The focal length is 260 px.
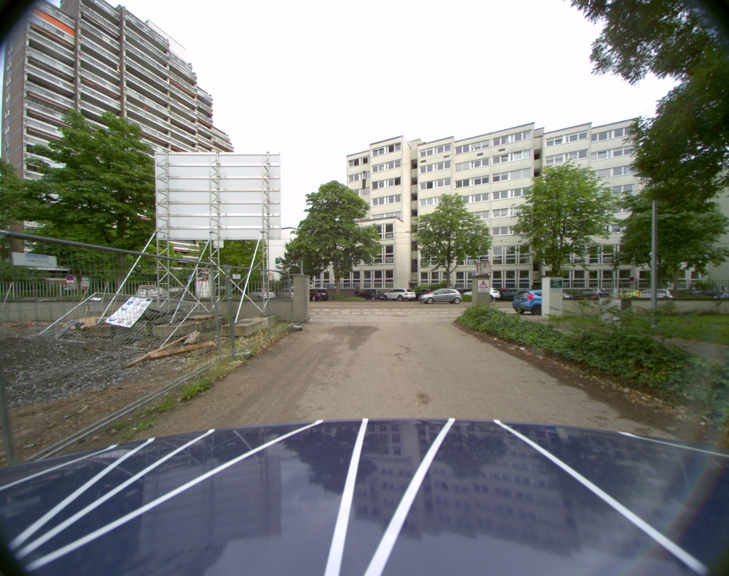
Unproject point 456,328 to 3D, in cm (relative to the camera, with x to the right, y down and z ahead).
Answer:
(338, 142, 960)

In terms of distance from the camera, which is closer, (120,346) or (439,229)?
(120,346)

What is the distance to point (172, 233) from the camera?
10.2m

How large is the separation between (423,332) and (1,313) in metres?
17.0

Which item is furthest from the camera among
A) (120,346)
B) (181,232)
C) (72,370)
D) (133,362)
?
(181,232)

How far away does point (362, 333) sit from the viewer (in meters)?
8.97

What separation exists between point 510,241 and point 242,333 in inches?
1626

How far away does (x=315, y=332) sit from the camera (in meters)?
9.09

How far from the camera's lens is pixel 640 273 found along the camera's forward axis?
45052mm

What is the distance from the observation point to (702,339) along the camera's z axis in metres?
6.53

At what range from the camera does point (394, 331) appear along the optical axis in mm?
9234

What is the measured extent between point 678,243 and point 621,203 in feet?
12.3

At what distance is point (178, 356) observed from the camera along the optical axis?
606 centimetres

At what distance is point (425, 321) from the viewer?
40.3 ft

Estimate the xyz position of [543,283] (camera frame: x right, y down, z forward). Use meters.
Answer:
(7.52, -0.30, 10.83)

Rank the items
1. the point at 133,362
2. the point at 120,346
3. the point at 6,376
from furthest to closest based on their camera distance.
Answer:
the point at 120,346, the point at 133,362, the point at 6,376

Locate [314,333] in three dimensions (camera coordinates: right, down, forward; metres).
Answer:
(-1.81, 1.50, 8.94)

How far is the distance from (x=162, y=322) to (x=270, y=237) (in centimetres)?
459

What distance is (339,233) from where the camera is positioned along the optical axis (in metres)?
28.1

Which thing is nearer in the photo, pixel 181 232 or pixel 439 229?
pixel 181 232

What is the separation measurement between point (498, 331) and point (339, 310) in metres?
12.9

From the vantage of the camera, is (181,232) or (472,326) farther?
(181,232)

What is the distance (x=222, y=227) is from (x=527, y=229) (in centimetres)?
3733
